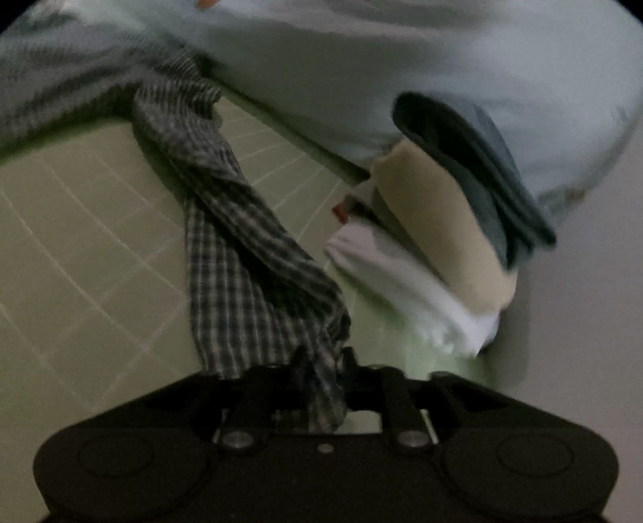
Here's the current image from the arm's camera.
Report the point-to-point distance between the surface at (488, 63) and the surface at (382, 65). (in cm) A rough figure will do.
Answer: 15
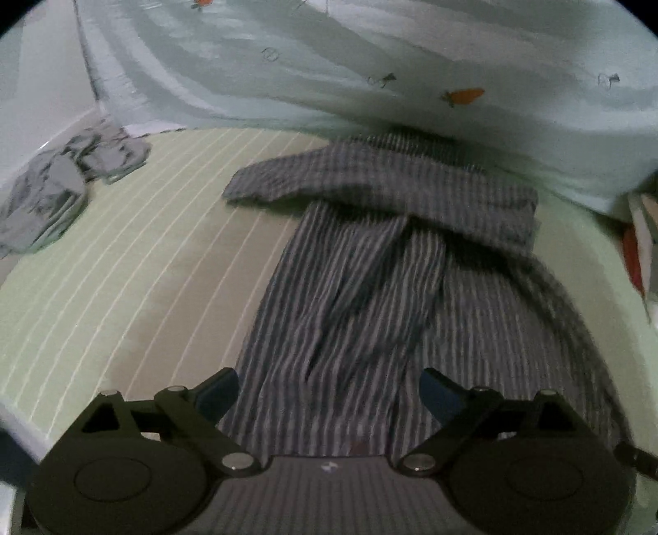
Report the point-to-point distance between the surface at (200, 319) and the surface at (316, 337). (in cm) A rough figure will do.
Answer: 11
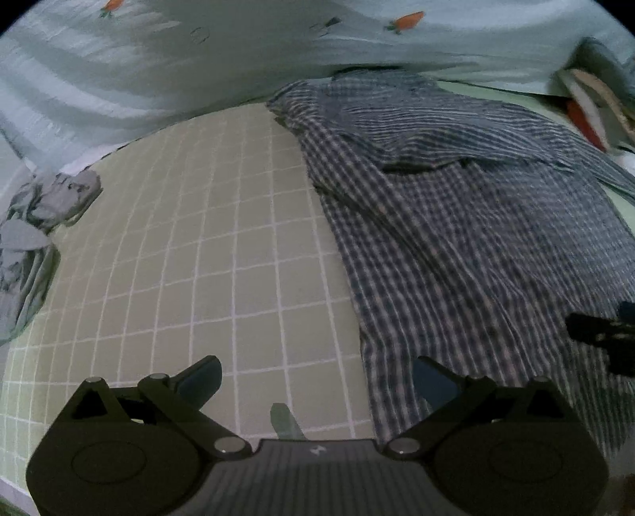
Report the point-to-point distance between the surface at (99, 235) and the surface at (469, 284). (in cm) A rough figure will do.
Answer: 43
